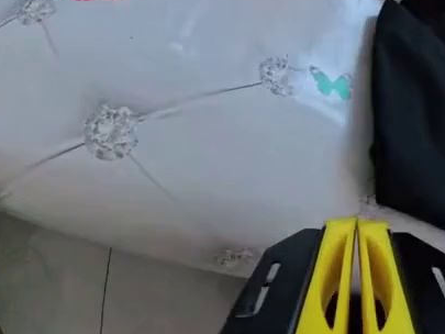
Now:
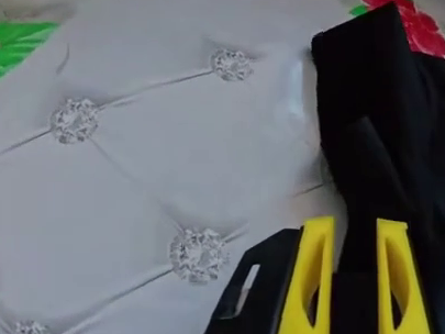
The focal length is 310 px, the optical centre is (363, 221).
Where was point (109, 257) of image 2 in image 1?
out of view
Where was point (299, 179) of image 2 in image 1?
out of view
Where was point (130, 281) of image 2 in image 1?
out of view
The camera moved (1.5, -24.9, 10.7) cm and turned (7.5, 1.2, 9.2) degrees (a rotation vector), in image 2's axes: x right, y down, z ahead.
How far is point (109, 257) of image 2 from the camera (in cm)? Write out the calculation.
Same point in image 1: out of view, so can't triangulate
Depth by eye ≈ 16.0 cm
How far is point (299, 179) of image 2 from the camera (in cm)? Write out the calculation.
Same point in image 1: out of view, so can't triangulate
Depth by eye ≈ 25.3 cm
